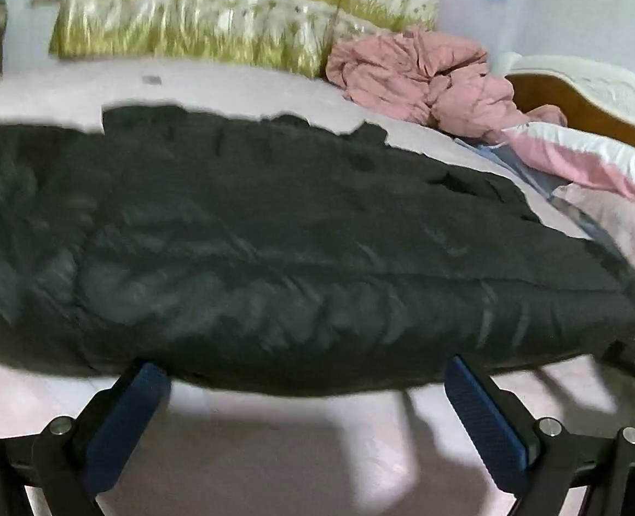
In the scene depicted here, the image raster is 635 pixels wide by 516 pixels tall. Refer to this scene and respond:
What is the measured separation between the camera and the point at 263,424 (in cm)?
12.1

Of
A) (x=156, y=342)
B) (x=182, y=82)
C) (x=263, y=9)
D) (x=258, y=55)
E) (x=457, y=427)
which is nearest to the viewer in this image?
(x=156, y=342)

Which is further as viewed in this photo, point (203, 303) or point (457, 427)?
point (457, 427)

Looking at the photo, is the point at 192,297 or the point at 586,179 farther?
the point at 586,179

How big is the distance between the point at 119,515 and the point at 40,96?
74.1cm

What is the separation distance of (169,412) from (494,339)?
142mm

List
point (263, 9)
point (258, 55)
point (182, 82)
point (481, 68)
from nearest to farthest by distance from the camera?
point (182, 82) < point (481, 68) < point (263, 9) < point (258, 55)

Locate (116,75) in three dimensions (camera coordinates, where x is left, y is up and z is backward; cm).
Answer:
(52.7, 48.3, -67.7)

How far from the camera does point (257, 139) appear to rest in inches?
11.38

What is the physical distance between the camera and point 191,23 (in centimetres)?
101.7

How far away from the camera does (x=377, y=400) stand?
0.471 ft

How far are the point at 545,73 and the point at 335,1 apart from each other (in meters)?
0.928

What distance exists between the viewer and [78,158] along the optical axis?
0.134 metres

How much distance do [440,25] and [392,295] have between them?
1590 millimetres

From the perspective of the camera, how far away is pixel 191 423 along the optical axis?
4.43 inches

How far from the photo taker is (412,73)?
0.996m

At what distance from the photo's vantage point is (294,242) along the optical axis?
0.129 m

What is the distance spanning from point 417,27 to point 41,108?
3.978 feet

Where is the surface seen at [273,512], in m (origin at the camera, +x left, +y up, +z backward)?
(0.014, -0.088, -0.091)

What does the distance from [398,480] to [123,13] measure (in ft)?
4.869

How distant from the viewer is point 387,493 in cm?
10.6

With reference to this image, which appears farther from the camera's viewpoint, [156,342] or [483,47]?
[483,47]

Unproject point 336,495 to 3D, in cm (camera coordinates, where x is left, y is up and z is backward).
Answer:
(-0.8, -8.8, -10.2)
